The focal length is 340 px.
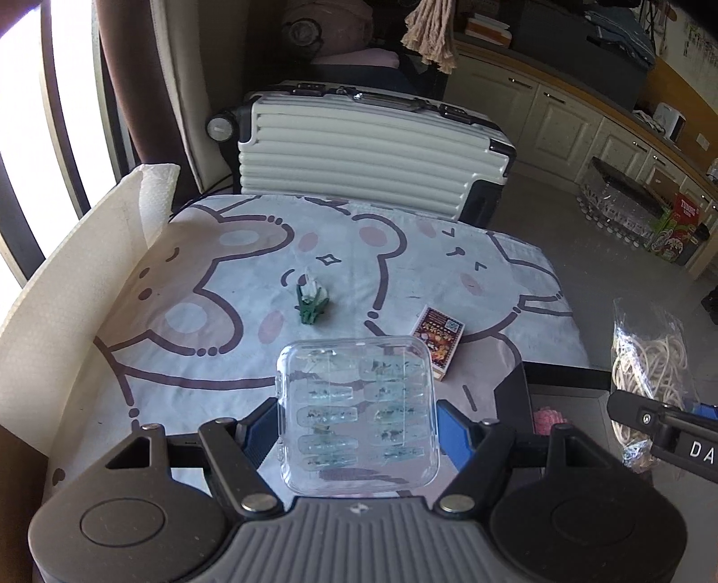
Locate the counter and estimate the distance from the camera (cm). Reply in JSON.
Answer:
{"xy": [202, 269], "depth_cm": 44.4}

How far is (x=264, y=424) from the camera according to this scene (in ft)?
0.411

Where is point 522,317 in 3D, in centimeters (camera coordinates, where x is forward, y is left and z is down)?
(47.7, -24.7, -3.1)

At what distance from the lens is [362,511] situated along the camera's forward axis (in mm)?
60

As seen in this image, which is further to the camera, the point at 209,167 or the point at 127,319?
the point at 209,167

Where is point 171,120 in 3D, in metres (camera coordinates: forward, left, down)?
(0.388, 0.308, -0.349)

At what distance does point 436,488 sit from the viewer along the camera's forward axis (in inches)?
12.07

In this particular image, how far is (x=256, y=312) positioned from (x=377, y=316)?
157mm

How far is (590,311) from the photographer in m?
0.779

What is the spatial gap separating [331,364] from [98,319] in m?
0.417

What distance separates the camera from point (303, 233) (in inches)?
20.13

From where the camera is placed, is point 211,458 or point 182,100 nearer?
point 211,458

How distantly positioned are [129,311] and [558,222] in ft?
4.222

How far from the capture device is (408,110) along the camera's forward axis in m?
0.464

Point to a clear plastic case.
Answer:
(358,411)

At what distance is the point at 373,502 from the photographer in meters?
0.063

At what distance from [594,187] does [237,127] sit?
1.344m

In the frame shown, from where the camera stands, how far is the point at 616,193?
952mm

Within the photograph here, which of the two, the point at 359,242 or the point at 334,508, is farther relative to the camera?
the point at 359,242

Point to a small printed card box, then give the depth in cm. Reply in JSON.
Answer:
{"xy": [438, 339], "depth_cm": 40.4}

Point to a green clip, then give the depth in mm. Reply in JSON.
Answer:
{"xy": [311, 305], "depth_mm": 395}
